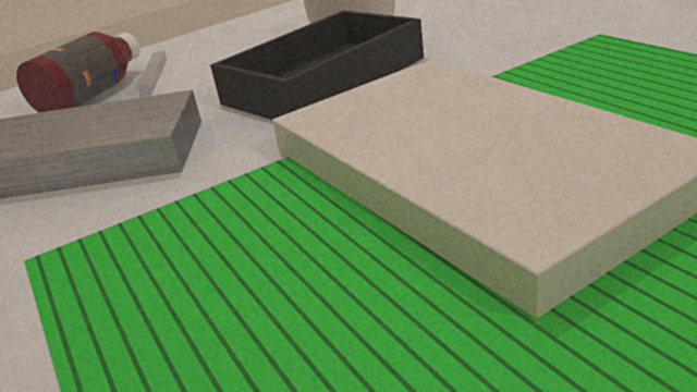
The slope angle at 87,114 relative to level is 0 deg.
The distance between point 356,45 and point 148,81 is 21.8 centimeters.
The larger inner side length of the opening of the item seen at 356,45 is 16.3 centimeters.
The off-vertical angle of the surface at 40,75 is 0 deg.
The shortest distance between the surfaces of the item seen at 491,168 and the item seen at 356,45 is 3.2 centimeters.
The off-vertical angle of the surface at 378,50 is 0 deg.
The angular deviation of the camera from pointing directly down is 60 deg.
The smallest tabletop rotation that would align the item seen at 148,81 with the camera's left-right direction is 83 deg.
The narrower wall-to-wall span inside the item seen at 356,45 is 9.3 centimeters.
